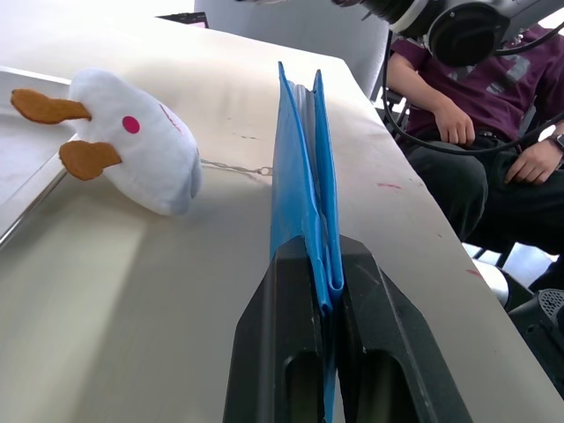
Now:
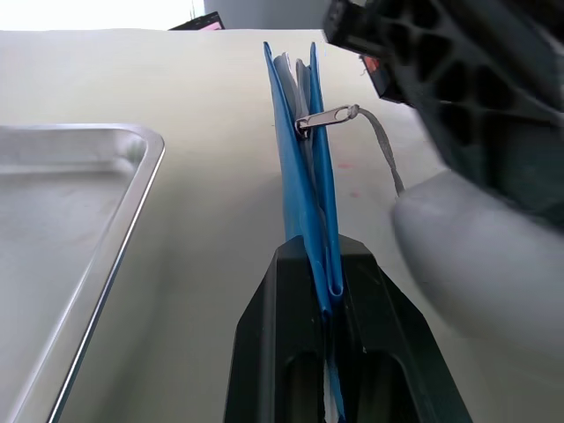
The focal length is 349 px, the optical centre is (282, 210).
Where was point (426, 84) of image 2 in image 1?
moved
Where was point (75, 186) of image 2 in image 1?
[17, 131]
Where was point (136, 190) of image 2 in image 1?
hidden
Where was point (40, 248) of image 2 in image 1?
out of view
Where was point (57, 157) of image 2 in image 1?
[4, 100]
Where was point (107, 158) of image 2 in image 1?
hidden
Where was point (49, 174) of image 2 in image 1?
out of view
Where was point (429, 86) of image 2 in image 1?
moved
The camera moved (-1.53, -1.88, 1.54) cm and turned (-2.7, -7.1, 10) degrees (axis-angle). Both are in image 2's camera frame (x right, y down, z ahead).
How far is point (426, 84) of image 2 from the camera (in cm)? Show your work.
Same point in image 1: it moved, so can't triangulate
Estimated depth ≈ 8.4 cm
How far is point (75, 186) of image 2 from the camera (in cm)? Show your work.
Same point in image 1: (17, 131)
Lens distortion: small
Without the rotation = (17, 131) rotated by (2.7, 7.1, -10) degrees = (68, 161)
Disparity in y = 161 - 186 = -25 px
Pixels from centre = 161 - 210 = -49 px
Depth = (focal length × move down - pixels from centre × move ahead) / disparity = (349 × (-1.88) - (-49) × 1.54) / (-25) = (-656.12 - (-75.46)) / (-25) = -580.66 / (-25) = 23.2 cm
